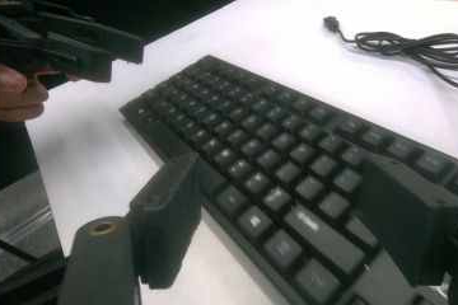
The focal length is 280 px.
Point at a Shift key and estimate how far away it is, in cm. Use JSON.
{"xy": [333, 248], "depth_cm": 14.2}
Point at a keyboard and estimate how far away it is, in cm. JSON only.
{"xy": [283, 146], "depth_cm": 19.9}
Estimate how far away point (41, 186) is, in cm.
127.1
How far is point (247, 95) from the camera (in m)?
0.26
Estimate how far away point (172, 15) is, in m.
0.54
